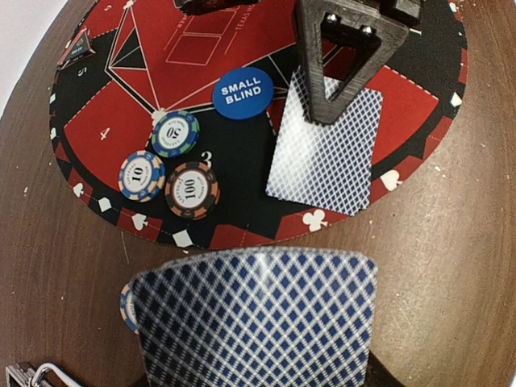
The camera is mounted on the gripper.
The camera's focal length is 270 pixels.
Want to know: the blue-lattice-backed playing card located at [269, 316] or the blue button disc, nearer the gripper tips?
The blue-lattice-backed playing card.

